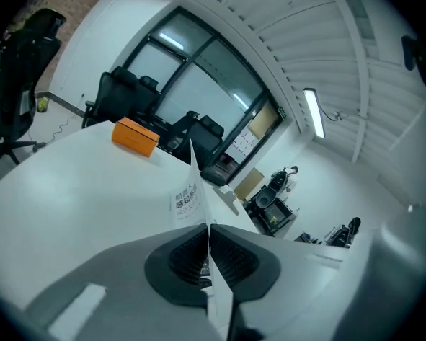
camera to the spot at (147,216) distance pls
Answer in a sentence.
The depth is 0.19 m.
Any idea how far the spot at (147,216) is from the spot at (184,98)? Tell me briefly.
Roughly 2.18 m.
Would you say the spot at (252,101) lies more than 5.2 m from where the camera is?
No.
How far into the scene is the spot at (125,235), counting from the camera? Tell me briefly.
About 0.13 m from the camera.
